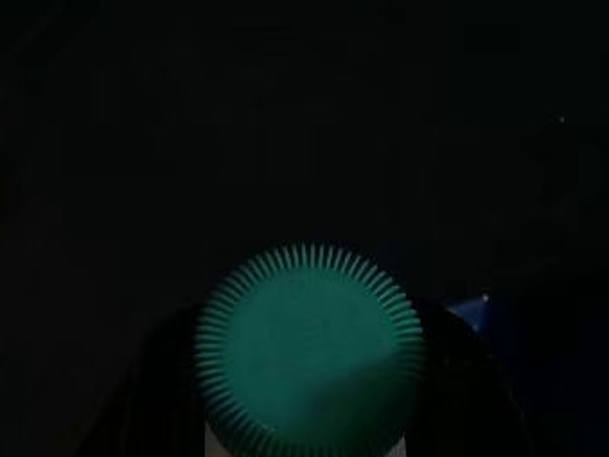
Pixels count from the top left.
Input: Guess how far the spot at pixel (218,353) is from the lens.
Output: 3.3 inches.
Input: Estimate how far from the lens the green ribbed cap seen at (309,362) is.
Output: 3.3 inches.
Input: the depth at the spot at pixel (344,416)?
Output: 3.2 inches.
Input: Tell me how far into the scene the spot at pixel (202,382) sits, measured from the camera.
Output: 3.2 inches.
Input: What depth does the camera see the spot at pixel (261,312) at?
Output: 3.4 inches.
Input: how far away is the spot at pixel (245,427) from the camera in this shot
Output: 3.2 inches.
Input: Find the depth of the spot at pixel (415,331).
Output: 3.5 inches.
